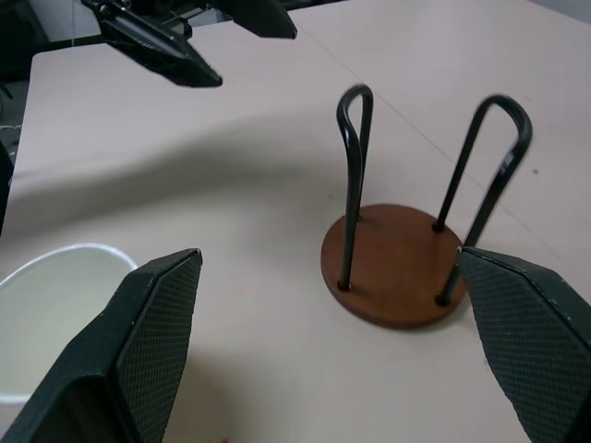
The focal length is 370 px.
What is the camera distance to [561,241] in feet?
0.88

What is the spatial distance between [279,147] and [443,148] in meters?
0.16

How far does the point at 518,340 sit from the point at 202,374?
0.18 m

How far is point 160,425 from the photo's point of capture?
7.0 centimetres

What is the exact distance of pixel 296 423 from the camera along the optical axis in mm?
194

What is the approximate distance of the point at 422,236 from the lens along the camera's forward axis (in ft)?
0.89

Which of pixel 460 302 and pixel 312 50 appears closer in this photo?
pixel 460 302

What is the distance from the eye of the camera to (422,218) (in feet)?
0.93

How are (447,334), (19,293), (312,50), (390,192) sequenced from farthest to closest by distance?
(312,50) → (390,192) → (447,334) → (19,293)

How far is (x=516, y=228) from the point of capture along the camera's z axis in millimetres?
277

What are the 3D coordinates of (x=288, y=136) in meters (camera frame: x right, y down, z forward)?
(-0.002, -0.086, 0.366)

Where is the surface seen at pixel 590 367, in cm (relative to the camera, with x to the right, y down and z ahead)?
(4.9, 2.4, 5.9)

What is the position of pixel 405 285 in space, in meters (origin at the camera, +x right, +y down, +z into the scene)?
(0.077, 0.043, 0.243)

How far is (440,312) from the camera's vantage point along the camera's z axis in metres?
0.23

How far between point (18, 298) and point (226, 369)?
11.3 cm

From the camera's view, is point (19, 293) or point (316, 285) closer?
point (19, 293)

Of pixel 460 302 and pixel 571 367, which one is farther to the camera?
pixel 460 302

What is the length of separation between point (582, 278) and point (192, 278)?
273 millimetres

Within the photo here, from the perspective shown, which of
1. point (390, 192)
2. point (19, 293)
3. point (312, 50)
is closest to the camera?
point (19, 293)

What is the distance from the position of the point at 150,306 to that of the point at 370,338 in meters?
0.18

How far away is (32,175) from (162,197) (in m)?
0.14

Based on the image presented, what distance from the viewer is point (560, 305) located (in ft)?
0.22

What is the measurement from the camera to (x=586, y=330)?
6.1 centimetres
